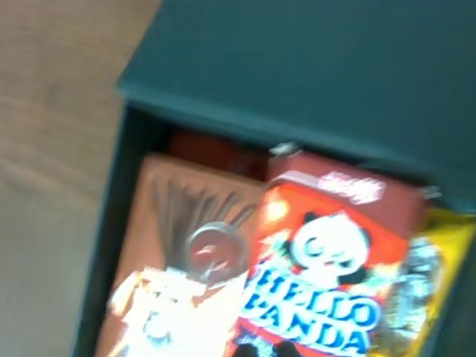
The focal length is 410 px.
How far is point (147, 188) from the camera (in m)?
0.216
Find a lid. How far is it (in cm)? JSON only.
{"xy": [416, 85], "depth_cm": 18.6}
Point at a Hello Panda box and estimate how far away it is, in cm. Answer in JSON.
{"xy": [341, 218], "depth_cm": 17.8}
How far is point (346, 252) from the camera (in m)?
0.177
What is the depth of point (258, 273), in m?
0.184
